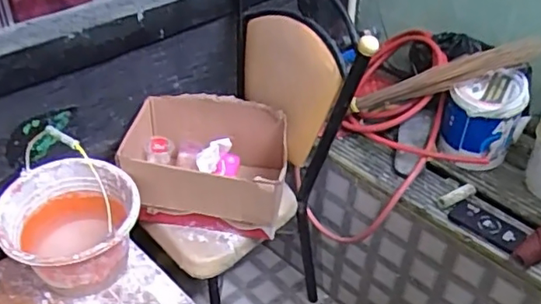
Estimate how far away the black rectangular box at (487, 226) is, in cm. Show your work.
Edge pixels: (452, 207), (518, 244)
True size ≈ 17.3 cm
Size in the image = √((518 − 452)² + (244 − 207)²) = 76 px
Focal length ≈ 580 px
Depth = focal length × true size ÷ size in the image = 580 × 17.3 ÷ 76 = 132.0 cm
